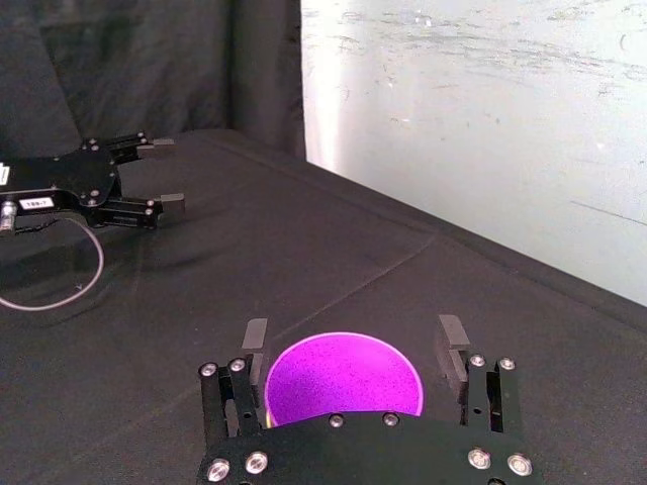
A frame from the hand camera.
- How far away does pixel [450, 454] sit from the point where this was shot? Tell me briefly.
- Seen from the camera, pixel [450, 454] lies at a depth of 11.3 cm.
- Taking 64 cm as the threshold, is pixel [200, 301] beyond it from the camera?
- No
- Okay, how far behind pixel [461, 274] does pixel [62, 99] sit? Tell me briefly.
- How much farther pixel [62, 99] is than pixel [461, 274] from the camera: 26.7 cm.
